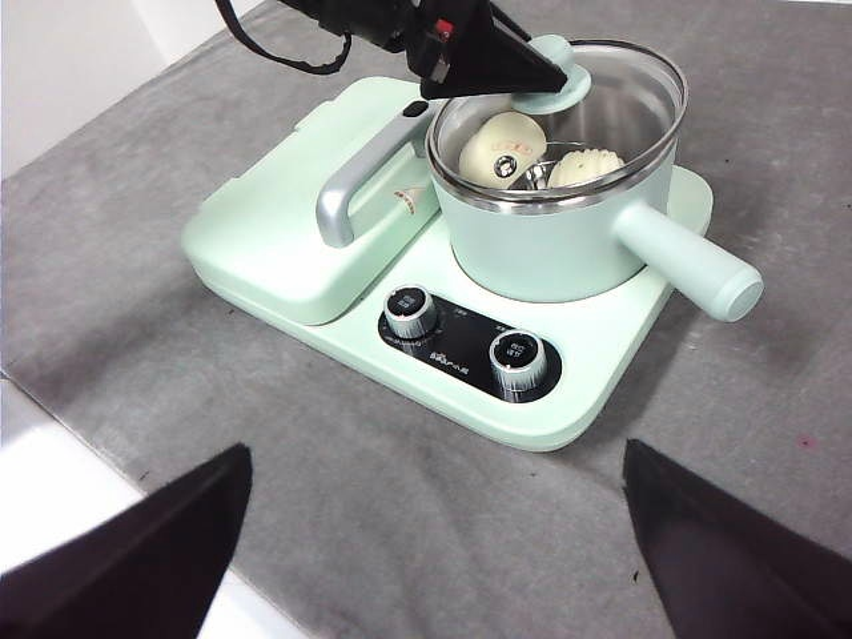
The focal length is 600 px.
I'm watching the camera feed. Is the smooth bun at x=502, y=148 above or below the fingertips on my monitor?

above

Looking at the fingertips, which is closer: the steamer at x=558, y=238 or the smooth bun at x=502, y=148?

the steamer

